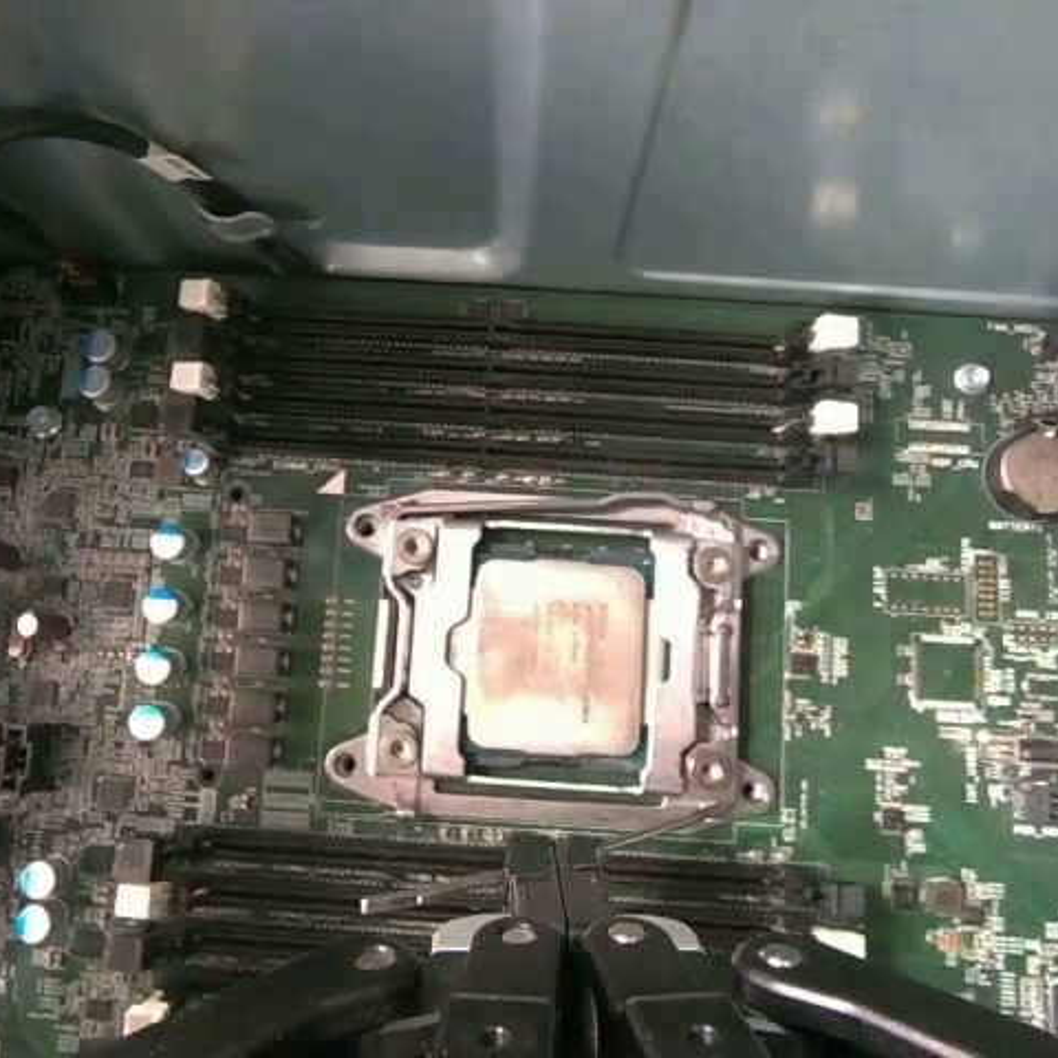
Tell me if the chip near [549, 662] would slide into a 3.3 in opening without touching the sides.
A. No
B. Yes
B
